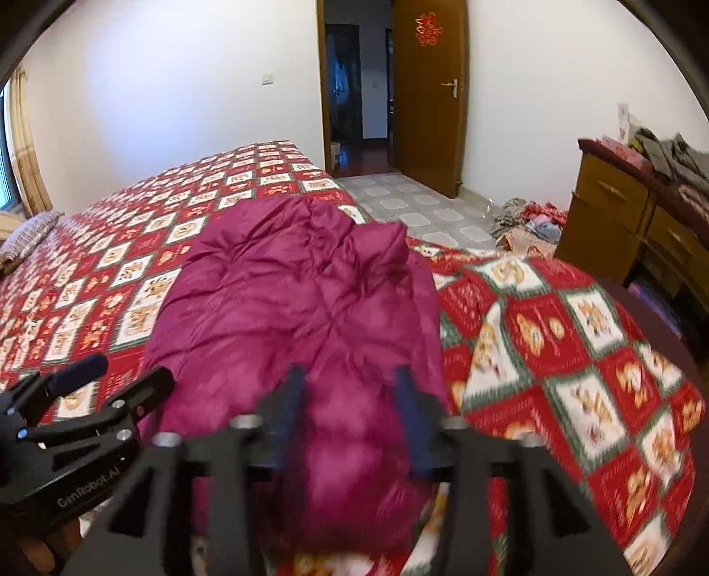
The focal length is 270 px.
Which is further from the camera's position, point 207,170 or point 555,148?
point 555,148

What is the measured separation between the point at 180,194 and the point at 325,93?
1855 mm

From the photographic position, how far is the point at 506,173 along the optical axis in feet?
4.80

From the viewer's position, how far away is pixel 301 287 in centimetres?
17.2

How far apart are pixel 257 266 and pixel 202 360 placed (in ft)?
0.29

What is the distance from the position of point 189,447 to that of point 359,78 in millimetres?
4260

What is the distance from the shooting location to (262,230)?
0.761ft

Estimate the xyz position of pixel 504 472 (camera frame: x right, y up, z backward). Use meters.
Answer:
(0.048, -0.051, -0.061)

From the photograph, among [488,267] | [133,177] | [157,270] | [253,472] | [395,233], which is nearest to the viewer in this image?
[253,472]

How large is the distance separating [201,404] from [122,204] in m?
1.14

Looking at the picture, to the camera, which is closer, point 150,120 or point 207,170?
point 207,170

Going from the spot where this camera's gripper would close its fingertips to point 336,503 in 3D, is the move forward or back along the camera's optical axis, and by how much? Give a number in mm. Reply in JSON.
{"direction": "back", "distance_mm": 48}

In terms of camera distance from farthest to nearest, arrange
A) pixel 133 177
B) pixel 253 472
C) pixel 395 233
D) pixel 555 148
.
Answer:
pixel 133 177
pixel 555 148
pixel 395 233
pixel 253 472

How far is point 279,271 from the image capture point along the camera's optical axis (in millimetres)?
188

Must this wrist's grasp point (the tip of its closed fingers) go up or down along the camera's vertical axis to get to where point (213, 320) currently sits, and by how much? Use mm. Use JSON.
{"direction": "up", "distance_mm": 25}

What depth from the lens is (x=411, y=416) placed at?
84 millimetres

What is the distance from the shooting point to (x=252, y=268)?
0.636ft

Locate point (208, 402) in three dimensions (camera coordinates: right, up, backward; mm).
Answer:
(-65, -47, -110)

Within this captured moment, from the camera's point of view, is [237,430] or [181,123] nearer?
[237,430]

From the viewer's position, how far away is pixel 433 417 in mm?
80

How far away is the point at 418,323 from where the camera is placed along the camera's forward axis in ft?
0.55

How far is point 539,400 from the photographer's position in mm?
171

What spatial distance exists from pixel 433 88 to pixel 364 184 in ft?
3.61

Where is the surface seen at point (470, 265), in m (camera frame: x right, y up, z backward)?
(0.158, 0.048, -0.323)

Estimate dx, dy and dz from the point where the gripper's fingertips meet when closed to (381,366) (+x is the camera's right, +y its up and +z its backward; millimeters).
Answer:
(16, 5, -1)

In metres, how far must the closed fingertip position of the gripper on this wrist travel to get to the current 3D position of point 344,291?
0.06

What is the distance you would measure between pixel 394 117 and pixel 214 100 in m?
1.75
